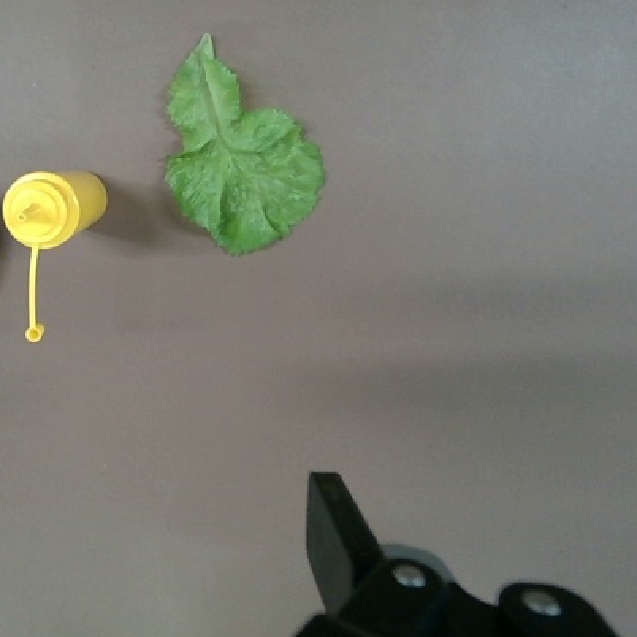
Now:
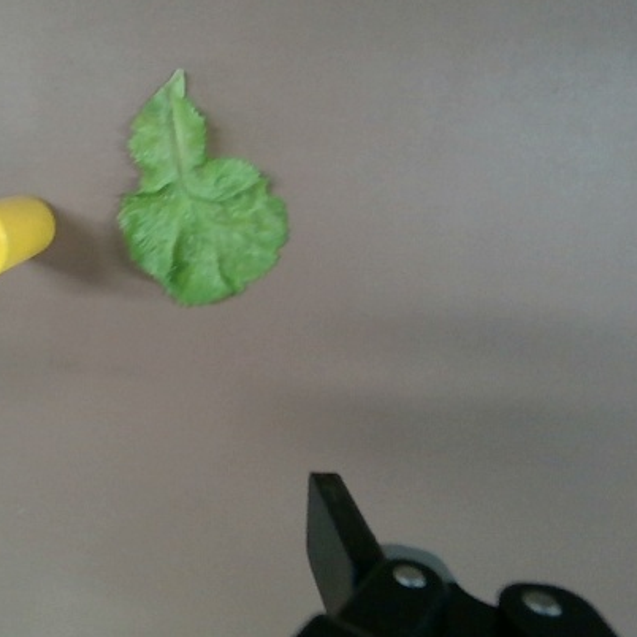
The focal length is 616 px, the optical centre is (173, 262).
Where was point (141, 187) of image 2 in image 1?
[184, 148]
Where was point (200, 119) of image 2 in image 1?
[232, 77]
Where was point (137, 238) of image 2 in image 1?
[186, 195]
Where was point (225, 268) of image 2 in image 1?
[271, 214]
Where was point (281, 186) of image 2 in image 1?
[313, 131]
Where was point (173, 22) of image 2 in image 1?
out of view
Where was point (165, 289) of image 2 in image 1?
[216, 240]
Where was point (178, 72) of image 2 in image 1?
[205, 36]
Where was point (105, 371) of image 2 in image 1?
[168, 325]
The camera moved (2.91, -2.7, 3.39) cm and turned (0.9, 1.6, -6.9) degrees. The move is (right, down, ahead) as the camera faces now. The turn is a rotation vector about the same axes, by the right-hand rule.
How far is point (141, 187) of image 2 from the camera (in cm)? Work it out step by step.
Same point in image 1: (184, 148)
Lens distortion: small
With the camera's turn undone = (184, 148) rotated by (-0.9, -1.6, 6.9) degrees = (180, 159)
Parallax in x = 180 - 141 = 39 px
Pixels from centre = 180 - 173 = 7 px
Depth = (focal length × move right - pixels from centre × move ahead) / parallax = (616 × 2.91 - 7 × 3.39) / 39 = (1792.56 - 23.73) / 39 = 1768.83 / 39 = 45.4 cm
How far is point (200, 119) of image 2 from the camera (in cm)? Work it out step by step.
Same point in image 1: (232, 77)
Lens distortion: small
With the camera's turn undone = (232, 77) rotated by (-0.9, -1.6, 6.9) degrees = (236, 95)
Parallax in x = 236 - 200 = 36 px
Pixels from centre = 236 - 173 = 63 px
Depth = (focal length × move right - pixels from centre × move ahead) / parallax = (616 × 2.91 - 63 × 3.39) / 36 = (1792.56 - 213.57) / 36 = 1578.99 / 36 = 43.9 cm
